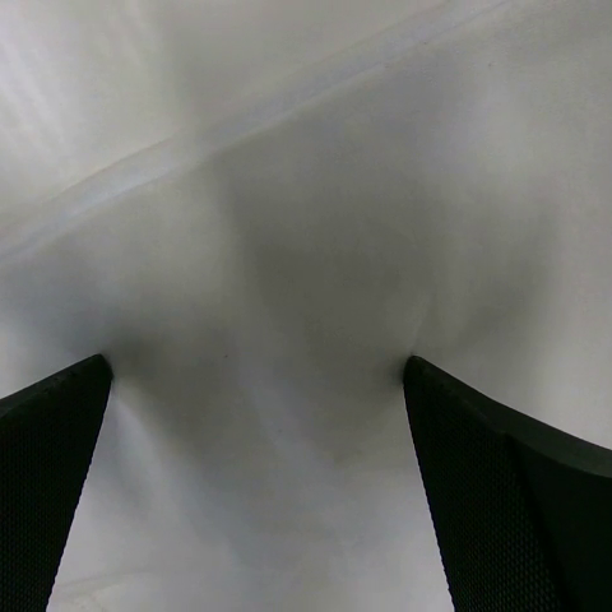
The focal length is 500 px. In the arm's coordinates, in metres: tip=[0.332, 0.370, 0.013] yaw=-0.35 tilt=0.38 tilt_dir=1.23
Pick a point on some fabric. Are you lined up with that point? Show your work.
Fabric: at (443, 188)
Going straight down, the gripper lands at: (254, 366)
Offset right in the picture ~ 0.048 m
Offset up in the picture ~ 0.054 m
Picture right, in the arm's axes = (cos(yaw), sin(yaw)) = (cos(-0.35), sin(-0.35)) = (0.939, -0.343)
Picture up, in the arm's axes = (-sin(yaw), cos(yaw)) = (0.343, 0.939)
Move = offset right * picture right + offset up * picture up = 0.048 * (0.939, -0.343) + 0.054 * (0.343, 0.939) = (0.064, 0.034) m
Goal = tip + move = (0.332, 0.370) + (0.064, 0.034) = (0.396, 0.404) m
Distance to move = sqrt(0.064**2 + 0.034**2) = 0.072 m
Lined up (within 0.02 m)? 0.072 >= 0.02, so no
